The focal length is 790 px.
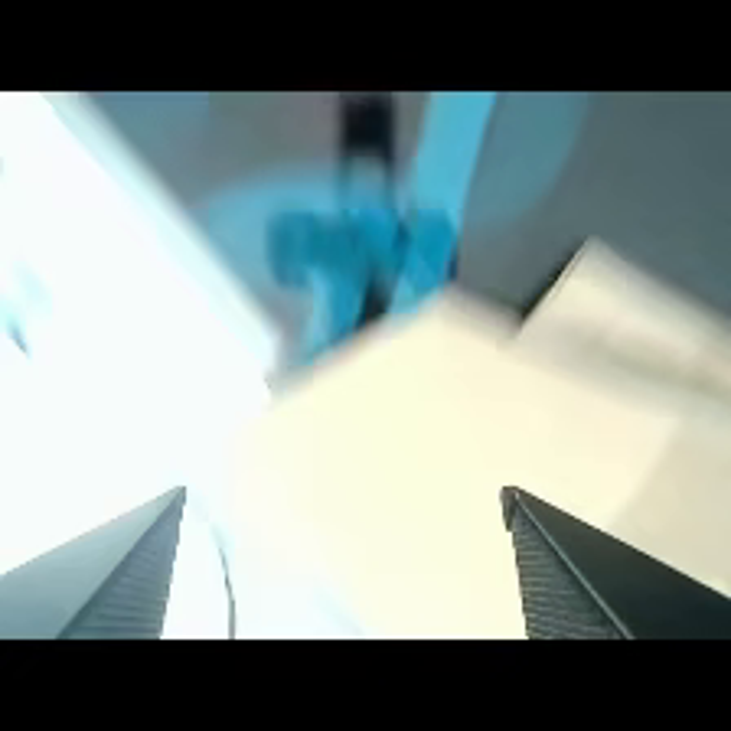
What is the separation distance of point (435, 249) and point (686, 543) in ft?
0.58

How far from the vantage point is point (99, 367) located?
0.35 m

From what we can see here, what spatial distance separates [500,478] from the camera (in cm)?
35.3

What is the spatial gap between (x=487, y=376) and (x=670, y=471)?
93 mm

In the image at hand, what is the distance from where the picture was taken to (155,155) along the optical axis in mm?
324

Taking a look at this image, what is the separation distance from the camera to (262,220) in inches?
13.01

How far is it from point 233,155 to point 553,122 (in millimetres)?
130

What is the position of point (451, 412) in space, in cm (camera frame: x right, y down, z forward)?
(4.9, 1.5, 34.7)

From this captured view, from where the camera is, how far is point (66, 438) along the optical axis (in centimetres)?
36.7

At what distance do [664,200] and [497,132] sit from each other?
7.4 centimetres

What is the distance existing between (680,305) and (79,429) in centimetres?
27.3

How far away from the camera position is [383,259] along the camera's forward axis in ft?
1.09

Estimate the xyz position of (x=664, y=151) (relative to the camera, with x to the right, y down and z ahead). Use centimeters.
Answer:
(13.1, -9.2, 31.8)

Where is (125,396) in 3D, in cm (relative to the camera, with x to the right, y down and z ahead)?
(-9.8, 0.8, 35.8)

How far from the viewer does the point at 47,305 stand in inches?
13.62

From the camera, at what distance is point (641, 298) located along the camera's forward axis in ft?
1.09

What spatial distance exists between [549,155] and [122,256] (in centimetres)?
18.4

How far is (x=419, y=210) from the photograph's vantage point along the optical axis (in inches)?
12.82
